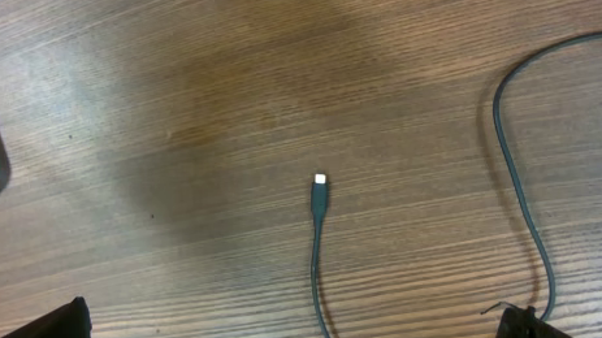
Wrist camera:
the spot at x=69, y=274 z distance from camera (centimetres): 36.0
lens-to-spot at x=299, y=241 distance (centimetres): 33.0
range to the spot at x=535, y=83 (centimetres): 29.4
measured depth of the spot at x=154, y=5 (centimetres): 31.9
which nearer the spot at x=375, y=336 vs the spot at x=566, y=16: spot at x=566, y=16
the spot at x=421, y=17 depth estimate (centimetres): 29.7
